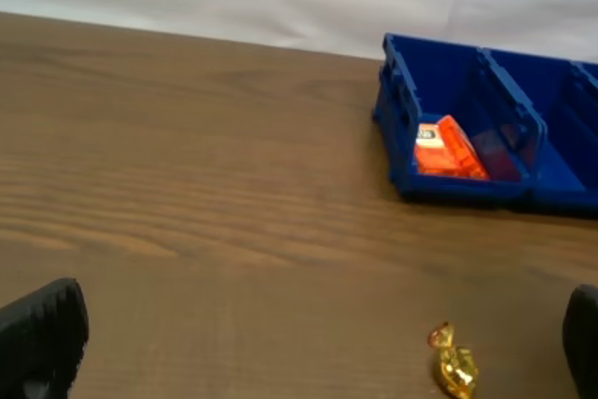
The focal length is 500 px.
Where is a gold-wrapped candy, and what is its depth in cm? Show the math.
Location: (456, 372)
Edge pixels: (435, 371), (472, 357)
Span in the image = √((472 - 435)² + (371 - 357)²) = 40 px
Physical span ≈ 2.3 cm
Distance = focal length × physical span / span in the image = 500 × 2.3 / 40 = 28.8 cm
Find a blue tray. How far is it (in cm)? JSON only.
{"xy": [572, 123], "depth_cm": 47.1}
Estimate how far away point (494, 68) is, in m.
0.44
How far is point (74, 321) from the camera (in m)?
0.10
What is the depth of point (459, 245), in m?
0.36
